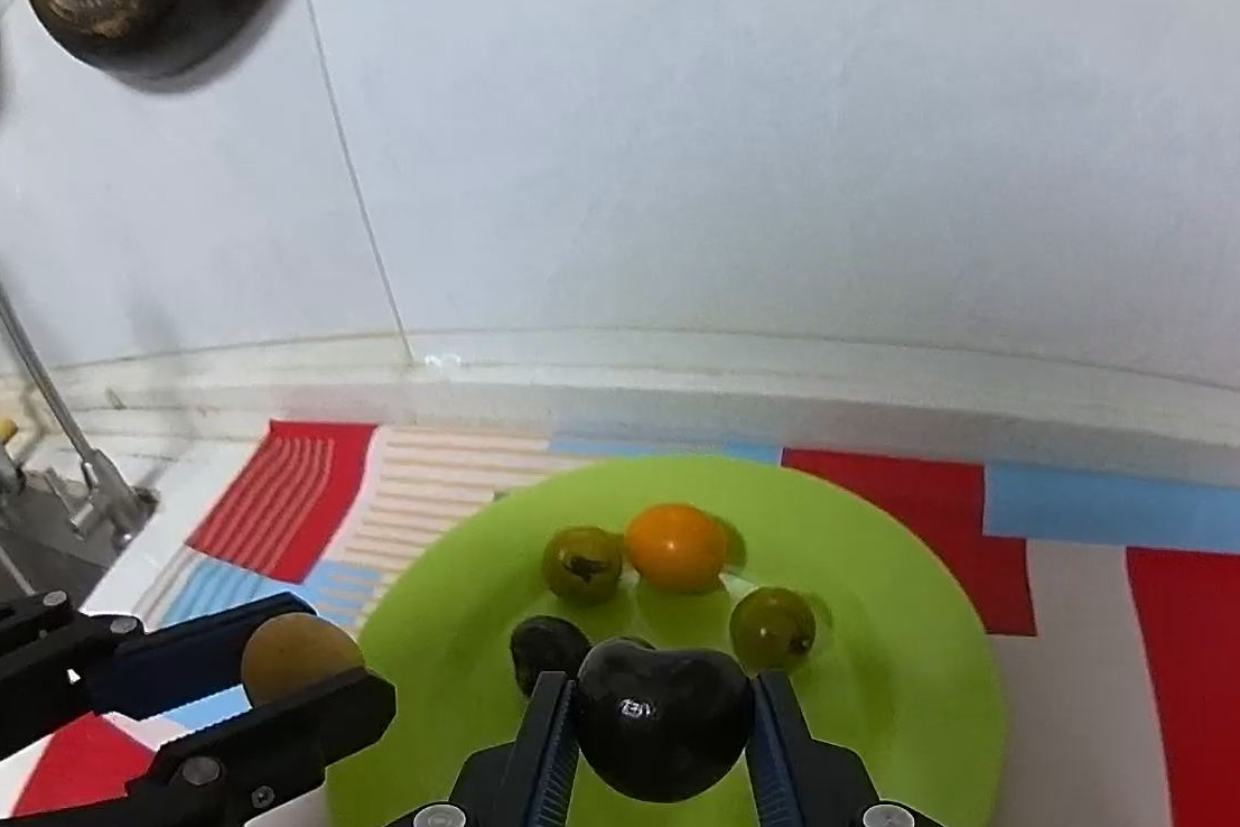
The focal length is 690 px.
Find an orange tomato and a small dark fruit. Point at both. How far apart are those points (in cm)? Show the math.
Orange tomato: at (673, 545), depth ~ 24.1 cm
Small dark fruit: at (546, 650), depth ~ 21.5 cm
Gap in the image plane ~ 5.2 cm
Depth gap = 24.1 - 21.5 = 2.6 cm
Straight-line distance = sqrt(gap in the image plane**2 + depth gap**2) = sqrt(5.2**2 + 2.6**2) = 5.8 cm
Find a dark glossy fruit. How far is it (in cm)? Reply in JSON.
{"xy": [662, 714], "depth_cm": 10.5}
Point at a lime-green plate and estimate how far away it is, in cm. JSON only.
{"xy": [895, 632], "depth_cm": 21.8}
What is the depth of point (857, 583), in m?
0.23
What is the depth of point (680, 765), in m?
0.11
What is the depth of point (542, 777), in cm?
9.0
